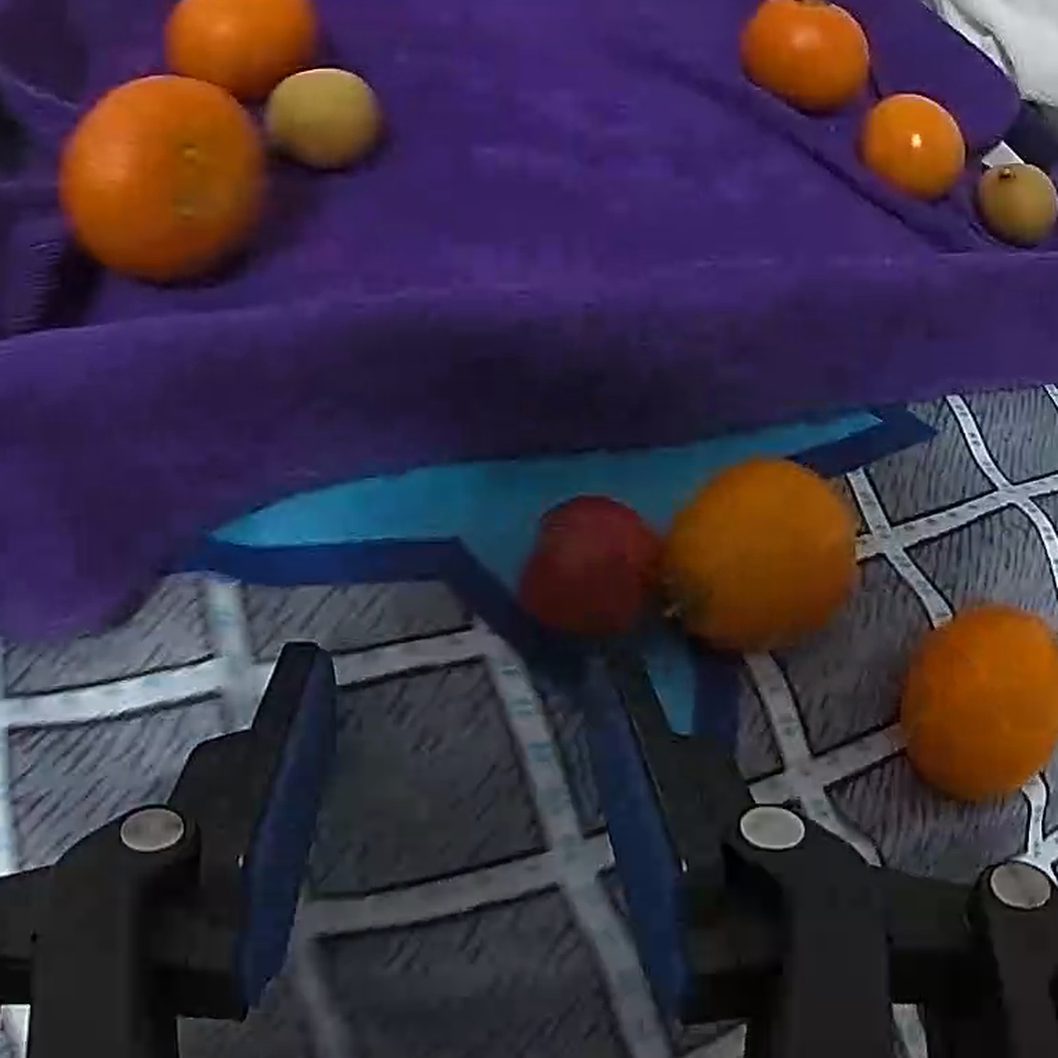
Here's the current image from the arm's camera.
Considering only the vertical axis of the image, is the small red fruit near [592, 569] down or up from the purple towel near [592, 244]?
Down.
What is the depth of the small red fruit near [592, 569] relative to the purple towel near [592, 244], as seen from the camera: closer or farther?
Closer.
Pretend the robot grabs the small red fruit near [592, 569] and brings it to the small yellow fruit near [322, 114]. Does the gripper carry it left or right in the frame?
Left.
Is the 5 cm finger gap wide enough to fit the small red fruit near [592, 569]?
Yes.
Pretend the robot grabs the purple towel near [592, 244] and brings it to the small yellow fruit near [322, 114]. Does the gripper carry it left or right in the frame?
Left.
